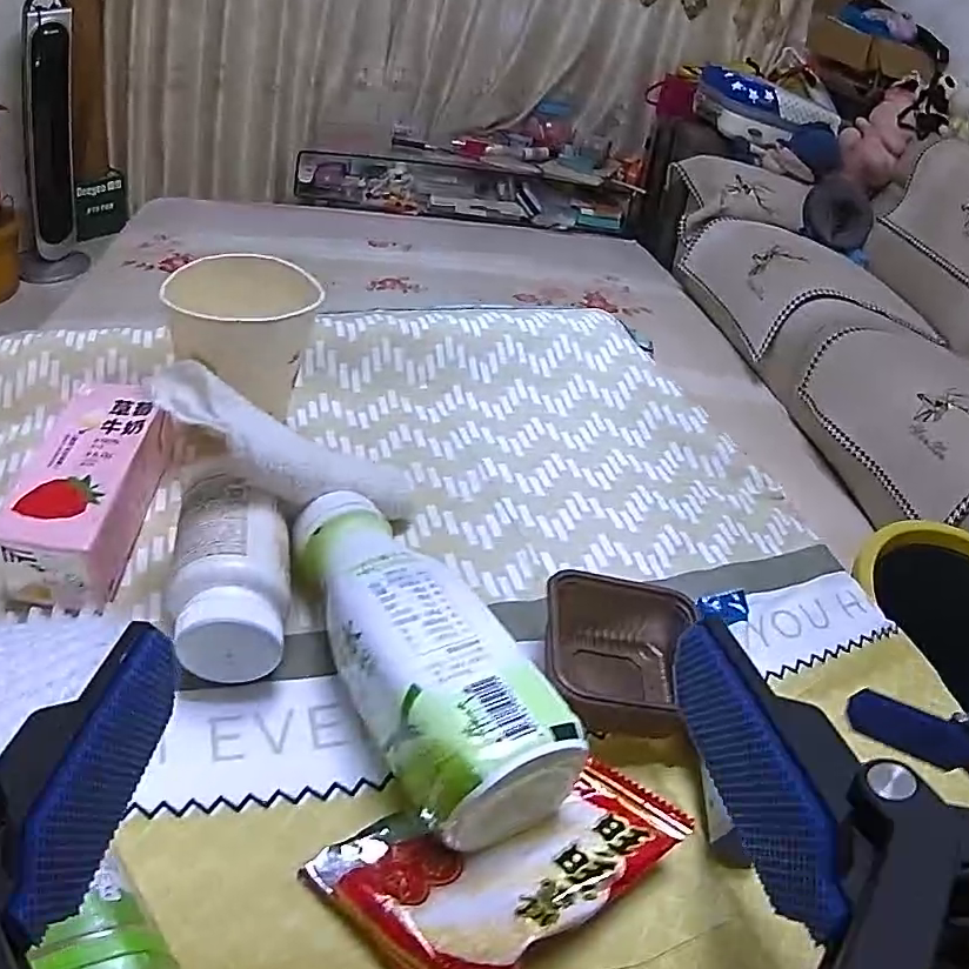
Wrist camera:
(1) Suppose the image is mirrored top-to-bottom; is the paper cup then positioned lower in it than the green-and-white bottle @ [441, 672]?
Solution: yes
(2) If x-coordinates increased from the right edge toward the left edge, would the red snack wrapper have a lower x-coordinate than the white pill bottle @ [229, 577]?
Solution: yes
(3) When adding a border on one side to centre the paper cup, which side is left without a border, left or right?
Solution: right
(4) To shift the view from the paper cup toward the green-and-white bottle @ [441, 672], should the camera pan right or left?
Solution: right
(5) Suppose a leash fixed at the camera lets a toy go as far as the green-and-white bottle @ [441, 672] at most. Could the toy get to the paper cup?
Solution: no
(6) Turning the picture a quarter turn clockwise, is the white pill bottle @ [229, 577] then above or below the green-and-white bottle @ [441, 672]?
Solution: above
